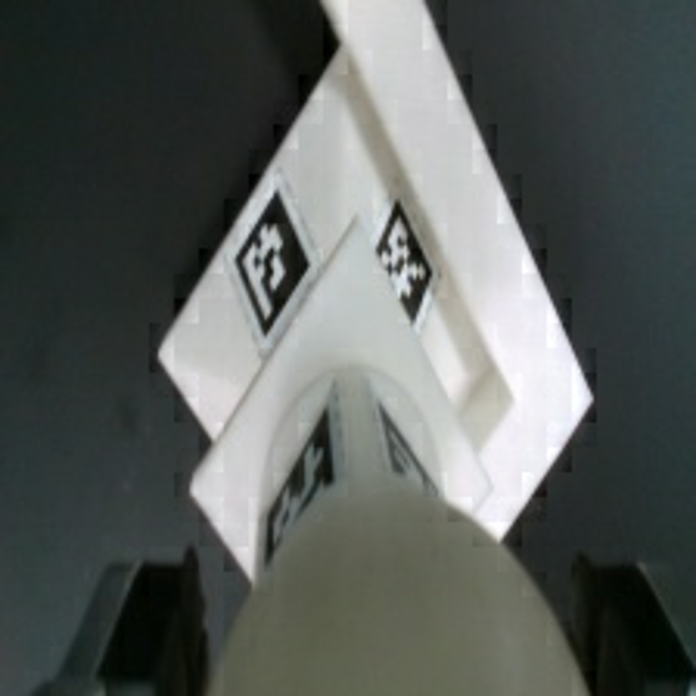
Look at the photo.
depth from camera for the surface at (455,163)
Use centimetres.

15.1 cm or so.

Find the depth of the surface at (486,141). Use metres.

I'd say 0.181 m.

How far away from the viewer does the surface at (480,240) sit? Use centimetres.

15.6 cm from the camera.

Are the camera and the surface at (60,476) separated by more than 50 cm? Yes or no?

no

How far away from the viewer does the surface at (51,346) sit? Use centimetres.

17.8 cm.

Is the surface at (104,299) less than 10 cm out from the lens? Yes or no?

no

